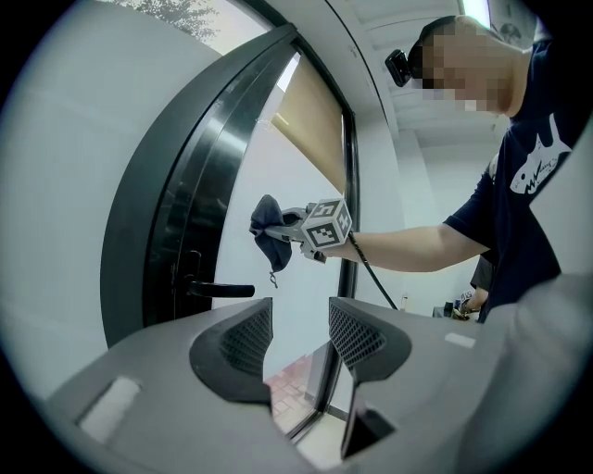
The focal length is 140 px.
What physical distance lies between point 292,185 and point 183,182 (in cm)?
33.3

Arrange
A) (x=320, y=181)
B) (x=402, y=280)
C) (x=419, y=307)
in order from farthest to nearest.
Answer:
(x=419, y=307), (x=402, y=280), (x=320, y=181)

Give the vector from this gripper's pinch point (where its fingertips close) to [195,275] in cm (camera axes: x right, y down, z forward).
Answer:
(-19.3, 1.9, 10.3)

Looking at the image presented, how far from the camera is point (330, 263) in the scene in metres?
0.687

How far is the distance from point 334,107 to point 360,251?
3.713 ft

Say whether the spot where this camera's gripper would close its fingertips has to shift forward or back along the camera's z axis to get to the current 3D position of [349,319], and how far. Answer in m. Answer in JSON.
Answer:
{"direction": "back", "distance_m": 0.023}

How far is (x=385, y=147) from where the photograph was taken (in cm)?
91.4

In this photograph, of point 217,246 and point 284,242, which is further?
point 284,242

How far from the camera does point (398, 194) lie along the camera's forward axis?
2.680ft

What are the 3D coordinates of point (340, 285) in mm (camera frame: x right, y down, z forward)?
(258, 307, 807)

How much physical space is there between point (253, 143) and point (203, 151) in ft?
0.556

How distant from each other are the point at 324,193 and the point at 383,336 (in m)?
0.638

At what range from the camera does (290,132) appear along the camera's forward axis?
42.7 centimetres

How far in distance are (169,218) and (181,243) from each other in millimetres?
41

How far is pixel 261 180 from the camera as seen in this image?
1.169 feet

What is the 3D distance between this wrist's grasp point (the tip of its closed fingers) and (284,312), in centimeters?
37.1

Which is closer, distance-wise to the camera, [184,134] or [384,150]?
[184,134]

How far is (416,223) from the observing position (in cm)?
112.1

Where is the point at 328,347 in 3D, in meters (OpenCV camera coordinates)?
(0.183, 0.682, 0.704)

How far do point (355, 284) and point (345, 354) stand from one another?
0.886 meters

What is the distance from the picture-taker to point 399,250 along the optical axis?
0.237m

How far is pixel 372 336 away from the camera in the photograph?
0.065 metres

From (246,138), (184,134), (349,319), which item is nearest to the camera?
(349,319)

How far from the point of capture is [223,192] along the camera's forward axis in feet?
0.865

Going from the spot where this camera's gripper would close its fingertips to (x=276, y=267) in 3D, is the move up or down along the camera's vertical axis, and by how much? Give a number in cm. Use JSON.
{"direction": "down", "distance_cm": 3.2}

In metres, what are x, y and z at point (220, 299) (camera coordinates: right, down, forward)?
(-0.165, 0.137, 0.262)

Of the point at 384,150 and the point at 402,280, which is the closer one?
the point at 402,280
